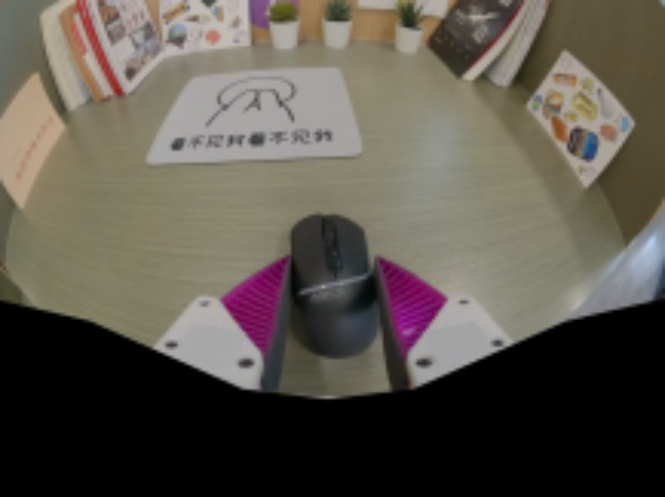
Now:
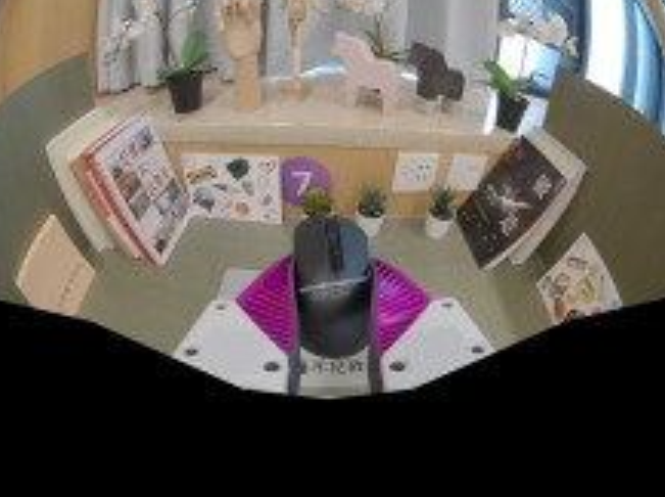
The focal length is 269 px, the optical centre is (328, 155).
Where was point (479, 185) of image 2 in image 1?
[447, 13]
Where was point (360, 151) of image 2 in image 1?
out of view
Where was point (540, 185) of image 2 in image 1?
out of view
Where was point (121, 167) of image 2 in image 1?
[105, 0]
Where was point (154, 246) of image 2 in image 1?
[124, 72]
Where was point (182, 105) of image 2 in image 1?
out of view
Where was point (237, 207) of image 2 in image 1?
[207, 35]
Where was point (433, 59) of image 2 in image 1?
out of view
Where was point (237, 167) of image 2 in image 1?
out of view
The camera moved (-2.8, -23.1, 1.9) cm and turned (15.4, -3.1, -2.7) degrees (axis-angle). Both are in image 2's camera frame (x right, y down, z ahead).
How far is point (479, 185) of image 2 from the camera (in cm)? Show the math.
Match in image 1: (447, 13)
Lens distortion: too large to triangulate
Estimated depth ≈ 52.9 cm
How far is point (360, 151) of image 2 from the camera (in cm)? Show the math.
Match in image 1: out of view, so can't triangulate
Estimated depth ≈ 49.3 cm
